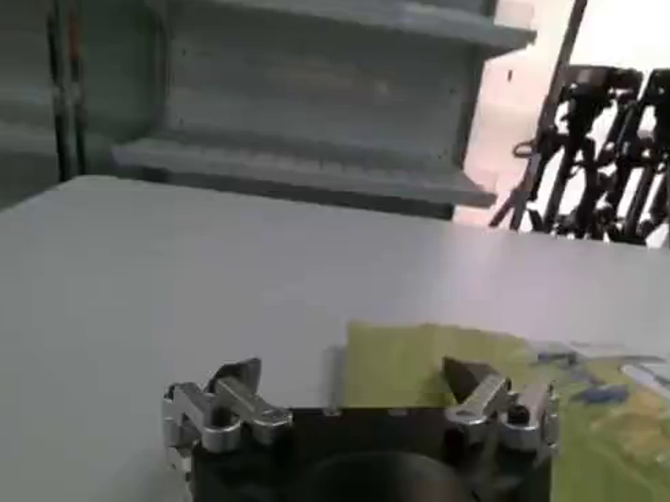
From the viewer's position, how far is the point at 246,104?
1.332 metres

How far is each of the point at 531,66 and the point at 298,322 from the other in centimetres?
140.5

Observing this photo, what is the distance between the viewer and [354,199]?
1.416 m

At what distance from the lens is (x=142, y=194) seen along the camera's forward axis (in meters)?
0.531

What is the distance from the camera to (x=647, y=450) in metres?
0.196

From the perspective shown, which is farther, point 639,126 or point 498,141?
point 498,141

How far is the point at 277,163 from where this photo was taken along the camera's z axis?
1.084 meters

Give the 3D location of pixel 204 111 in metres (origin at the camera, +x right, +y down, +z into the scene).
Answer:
(-0.389, -0.414, 1.331)

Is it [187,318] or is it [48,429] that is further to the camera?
[187,318]

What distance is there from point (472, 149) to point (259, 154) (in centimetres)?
69.5

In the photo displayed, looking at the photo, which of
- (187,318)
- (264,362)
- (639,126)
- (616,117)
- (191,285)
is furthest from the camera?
(639,126)

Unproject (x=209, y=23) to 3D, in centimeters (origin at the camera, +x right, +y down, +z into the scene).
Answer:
(-35.1, -63.5, 125.5)

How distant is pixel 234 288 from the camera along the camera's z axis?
1.145ft

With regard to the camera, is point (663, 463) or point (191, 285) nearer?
point (663, 463)

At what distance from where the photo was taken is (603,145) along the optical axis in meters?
1.113

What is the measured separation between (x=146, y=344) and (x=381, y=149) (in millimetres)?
1223

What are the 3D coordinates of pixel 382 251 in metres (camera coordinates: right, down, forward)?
(0.050, 0.001, 0.471)

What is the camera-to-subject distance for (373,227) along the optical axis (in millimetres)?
540

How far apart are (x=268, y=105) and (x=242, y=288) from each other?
3.594ft

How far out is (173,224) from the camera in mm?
457

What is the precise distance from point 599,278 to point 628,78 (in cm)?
81.8

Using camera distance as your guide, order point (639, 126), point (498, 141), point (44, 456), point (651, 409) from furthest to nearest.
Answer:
point (498, 141) → point (639, 126) → point (651, 409) → point (44, 456)

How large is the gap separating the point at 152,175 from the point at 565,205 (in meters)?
1.198
